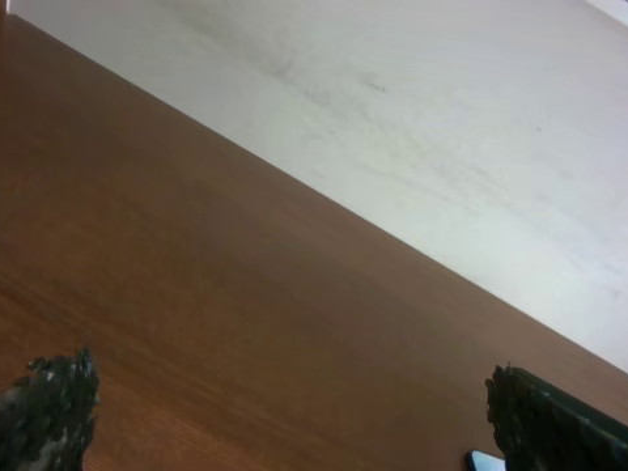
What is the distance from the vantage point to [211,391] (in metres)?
0.287

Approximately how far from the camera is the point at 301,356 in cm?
35.5

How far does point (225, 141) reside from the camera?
0.617 metres

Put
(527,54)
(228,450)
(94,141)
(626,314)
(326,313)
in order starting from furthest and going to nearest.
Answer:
(626,314) > (527,54) > (94,141) > (326,313) > (228,450)

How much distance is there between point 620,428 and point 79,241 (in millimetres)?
356

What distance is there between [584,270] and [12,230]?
2.226ft

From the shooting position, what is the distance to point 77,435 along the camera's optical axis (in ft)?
0.277

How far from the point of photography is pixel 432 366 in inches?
17.10

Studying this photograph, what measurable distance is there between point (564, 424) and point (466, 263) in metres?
0.587

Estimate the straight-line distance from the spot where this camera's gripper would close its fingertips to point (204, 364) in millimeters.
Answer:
228

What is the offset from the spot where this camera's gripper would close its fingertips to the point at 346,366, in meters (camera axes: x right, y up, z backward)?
(0.031, -0.081, -0.276)

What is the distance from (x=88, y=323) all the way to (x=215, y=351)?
9.0 cm

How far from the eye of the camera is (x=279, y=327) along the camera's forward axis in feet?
1.210

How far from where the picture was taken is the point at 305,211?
56.8 cm

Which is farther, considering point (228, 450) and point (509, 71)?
point (509, 71)

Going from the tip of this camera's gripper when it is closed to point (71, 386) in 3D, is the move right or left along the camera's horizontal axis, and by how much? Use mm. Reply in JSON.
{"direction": "left", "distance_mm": 43}

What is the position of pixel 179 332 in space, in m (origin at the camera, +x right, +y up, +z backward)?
(-0.100, -0.073, -0.313)

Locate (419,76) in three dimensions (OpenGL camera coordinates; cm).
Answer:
(13.3, 20.2, -54.1)

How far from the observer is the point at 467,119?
0.552 meters

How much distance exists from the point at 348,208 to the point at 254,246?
228 millimetres

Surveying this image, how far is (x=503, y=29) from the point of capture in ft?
1.646

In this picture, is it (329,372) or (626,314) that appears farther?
(626,314)

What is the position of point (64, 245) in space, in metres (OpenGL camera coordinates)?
(-0.194, -0.008, -0.324)

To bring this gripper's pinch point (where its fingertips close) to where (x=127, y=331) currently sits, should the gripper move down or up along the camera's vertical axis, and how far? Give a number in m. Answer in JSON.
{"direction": "down", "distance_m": 0.033}

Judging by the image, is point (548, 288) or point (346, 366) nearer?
point (346, 366)

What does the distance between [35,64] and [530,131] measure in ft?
2.078

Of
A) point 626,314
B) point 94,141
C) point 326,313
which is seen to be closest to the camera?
point 326,313
